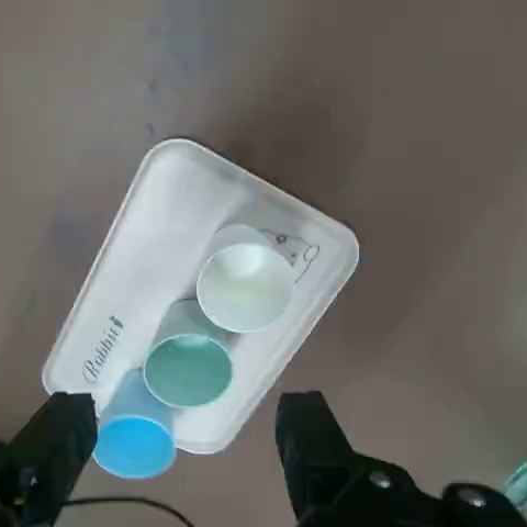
[INFO] distance camera to the white rimmed tray: 38.1 centimetres
[INFO] width (the white cup at pixel column 259, row 277): 8.0 centimetres
